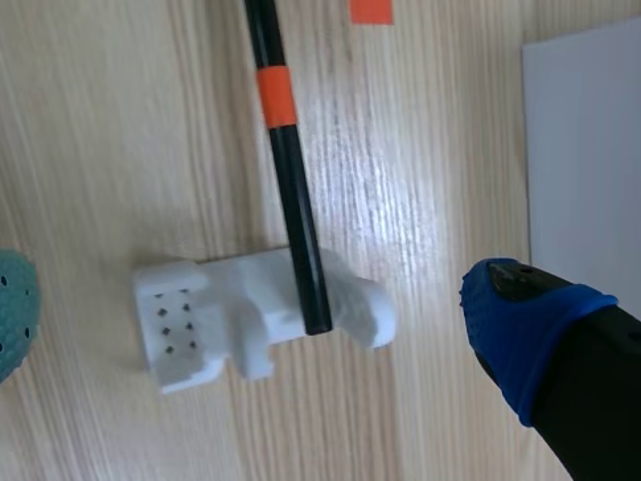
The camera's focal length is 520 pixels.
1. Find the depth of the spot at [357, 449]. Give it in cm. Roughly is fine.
26 cm.
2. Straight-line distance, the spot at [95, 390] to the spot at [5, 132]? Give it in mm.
106 mm.
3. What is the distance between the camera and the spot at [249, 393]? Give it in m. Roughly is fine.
0.23 m.
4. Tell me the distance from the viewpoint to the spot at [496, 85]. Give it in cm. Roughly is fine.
25 cm.
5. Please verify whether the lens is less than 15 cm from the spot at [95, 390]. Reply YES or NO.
NO.
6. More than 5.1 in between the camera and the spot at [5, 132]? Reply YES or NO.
YES.
